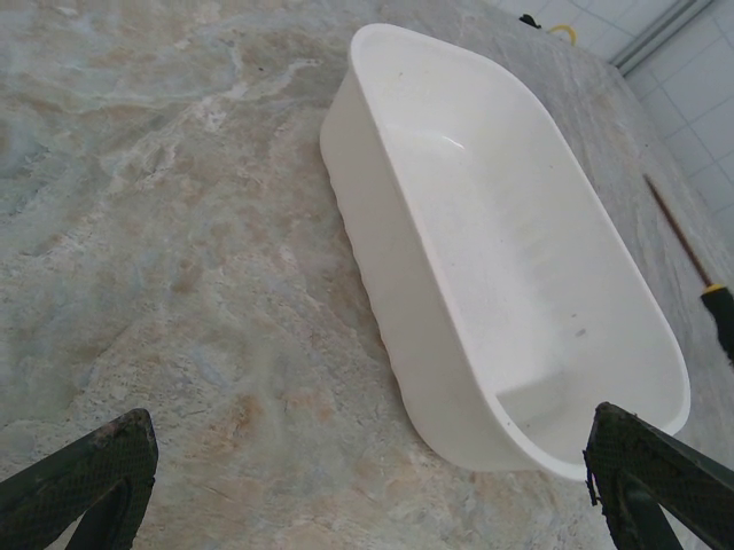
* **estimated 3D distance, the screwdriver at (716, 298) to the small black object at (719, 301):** 0.3 cm.
